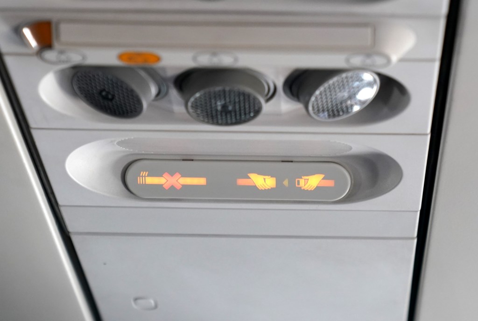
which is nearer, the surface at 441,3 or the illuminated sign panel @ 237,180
The surface at 441,3.

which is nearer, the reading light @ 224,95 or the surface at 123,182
The reading light @ 224,95.

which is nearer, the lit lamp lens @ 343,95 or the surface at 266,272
The lit lamp lens @ 343,95.

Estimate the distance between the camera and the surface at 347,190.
About 0.54 meters.

